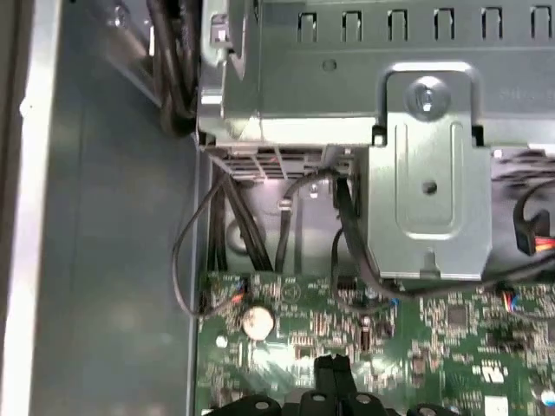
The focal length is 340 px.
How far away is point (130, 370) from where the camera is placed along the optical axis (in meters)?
0.138

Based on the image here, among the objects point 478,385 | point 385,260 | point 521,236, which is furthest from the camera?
point 478,385

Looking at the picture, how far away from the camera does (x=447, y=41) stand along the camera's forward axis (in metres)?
0.138

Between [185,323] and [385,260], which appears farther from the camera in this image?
[185,323]

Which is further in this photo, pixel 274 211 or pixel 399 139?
pixel 274 211

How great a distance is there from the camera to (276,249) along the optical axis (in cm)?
23.7

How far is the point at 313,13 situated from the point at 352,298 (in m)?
0.159

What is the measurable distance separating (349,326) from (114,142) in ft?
0.555

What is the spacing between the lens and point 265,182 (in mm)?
239

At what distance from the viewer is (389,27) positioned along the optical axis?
5.52 inches

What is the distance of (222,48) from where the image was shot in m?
0.102

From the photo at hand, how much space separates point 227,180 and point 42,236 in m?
0.152

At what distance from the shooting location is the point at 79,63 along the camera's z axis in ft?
0.310

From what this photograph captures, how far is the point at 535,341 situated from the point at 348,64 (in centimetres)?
19.9

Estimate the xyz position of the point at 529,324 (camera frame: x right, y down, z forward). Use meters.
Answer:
(0.154, 0.067, 0.206)

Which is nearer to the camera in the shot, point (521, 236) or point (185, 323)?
point (521, 236)

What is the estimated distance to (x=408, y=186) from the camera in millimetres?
136

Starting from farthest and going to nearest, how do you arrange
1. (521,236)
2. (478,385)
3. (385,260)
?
(478,385)
(521,236)
(385,260)

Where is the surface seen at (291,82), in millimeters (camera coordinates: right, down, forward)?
(7, -55, 143)

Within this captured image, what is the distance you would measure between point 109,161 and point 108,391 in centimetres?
8.1

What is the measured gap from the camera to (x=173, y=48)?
0.126 metres

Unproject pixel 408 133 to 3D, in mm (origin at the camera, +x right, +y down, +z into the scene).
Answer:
(53, -32, 138)

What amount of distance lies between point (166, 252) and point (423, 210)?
0.403 ft
